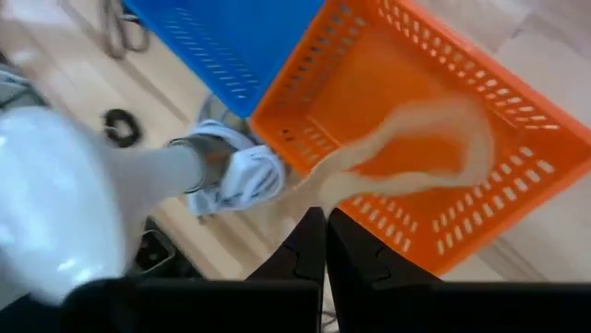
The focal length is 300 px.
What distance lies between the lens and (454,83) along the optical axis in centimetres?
19.2

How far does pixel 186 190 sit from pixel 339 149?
116mm

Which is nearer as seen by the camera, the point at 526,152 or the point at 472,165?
the point at 526,152

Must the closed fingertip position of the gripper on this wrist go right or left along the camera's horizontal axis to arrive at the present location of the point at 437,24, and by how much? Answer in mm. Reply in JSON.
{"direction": "right", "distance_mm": 58}

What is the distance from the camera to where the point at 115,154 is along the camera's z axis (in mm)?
136

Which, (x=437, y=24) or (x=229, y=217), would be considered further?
(x=229, y=217)

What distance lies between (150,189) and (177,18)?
0.533 feet

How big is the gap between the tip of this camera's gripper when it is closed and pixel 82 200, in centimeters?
9.8

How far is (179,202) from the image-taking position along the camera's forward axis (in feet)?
1.107

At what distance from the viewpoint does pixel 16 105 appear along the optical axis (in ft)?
1.470

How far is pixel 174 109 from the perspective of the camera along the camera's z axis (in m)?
0.311

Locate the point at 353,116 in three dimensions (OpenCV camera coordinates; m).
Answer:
(0.043, -0.040, 0.229)

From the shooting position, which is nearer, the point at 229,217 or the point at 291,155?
the point at 291,155

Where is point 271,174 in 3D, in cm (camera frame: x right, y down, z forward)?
(-1.6, 0.4, 19.6)

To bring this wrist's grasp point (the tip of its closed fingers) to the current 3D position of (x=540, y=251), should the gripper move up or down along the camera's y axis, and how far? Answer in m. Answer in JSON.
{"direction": "down", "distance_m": 0.036}

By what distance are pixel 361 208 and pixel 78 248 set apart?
0.506ft

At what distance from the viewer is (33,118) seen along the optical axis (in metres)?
0.125

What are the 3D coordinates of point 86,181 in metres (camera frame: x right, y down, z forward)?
(-0.084, 0.005, 0.119)

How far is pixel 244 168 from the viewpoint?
0.191m

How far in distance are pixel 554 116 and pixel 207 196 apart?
0.226m

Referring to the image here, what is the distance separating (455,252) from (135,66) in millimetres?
343

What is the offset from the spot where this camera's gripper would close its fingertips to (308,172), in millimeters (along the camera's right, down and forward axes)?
(-2, -16, 87)

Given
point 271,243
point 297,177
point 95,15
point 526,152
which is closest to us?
point 526,152

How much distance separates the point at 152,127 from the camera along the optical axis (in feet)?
1.083

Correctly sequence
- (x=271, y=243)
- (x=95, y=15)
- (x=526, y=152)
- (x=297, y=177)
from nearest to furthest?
(x=526, y=152)
(x=297, y=177)
(x=271, y=243)
(x=95, y=15)

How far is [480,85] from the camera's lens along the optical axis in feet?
0.551
